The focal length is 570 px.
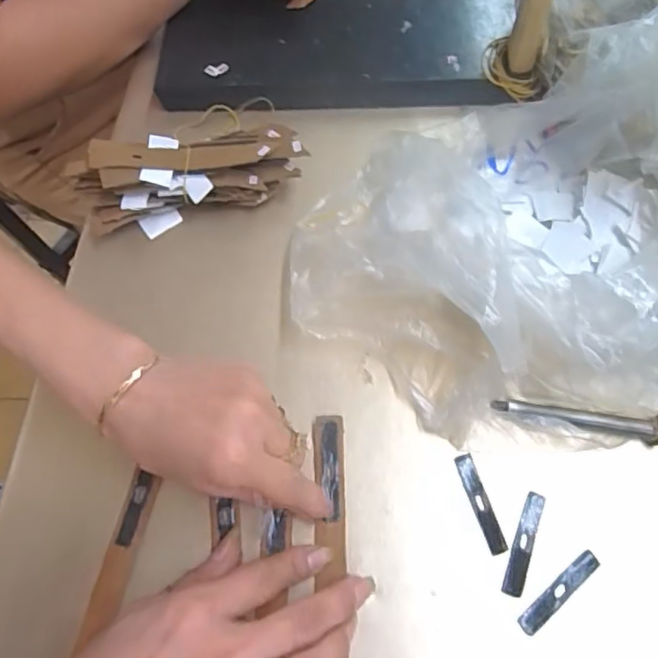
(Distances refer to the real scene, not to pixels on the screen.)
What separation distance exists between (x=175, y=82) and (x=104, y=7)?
8.1 cm

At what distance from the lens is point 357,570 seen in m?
0.32

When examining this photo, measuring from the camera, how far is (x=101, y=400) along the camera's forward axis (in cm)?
31.0

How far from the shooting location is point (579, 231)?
1.218ft

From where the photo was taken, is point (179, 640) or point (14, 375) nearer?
point (179, 640)

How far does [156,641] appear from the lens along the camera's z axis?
0.27 metres

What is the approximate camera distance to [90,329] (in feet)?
1.06

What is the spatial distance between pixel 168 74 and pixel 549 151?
0.957ft

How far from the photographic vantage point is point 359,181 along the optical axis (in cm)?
40.1

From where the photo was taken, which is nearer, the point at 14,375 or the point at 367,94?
the point at 367,94

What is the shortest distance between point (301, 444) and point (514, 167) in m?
0.25

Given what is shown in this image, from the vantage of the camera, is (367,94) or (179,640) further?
(367,94)

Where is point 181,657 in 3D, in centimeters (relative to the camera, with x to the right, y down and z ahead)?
(-6.0, 13.4, 26.3)

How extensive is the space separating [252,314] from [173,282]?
0.201 ft

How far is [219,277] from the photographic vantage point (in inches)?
15.45

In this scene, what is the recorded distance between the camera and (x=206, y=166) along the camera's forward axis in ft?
1.27

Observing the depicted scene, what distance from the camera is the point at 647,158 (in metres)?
0.32

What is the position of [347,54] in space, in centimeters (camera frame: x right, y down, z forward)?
(1.4, -21.8, 42.9)

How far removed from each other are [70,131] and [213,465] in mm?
424

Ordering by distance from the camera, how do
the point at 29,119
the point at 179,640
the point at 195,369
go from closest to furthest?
the point at 179,640, the point at 195,369, the point at 29,119

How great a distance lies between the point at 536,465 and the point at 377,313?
0.415ft

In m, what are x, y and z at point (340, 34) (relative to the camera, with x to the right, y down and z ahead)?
(0.009, -0.239, 0.436)

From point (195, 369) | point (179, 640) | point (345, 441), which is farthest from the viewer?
point (345, 441)
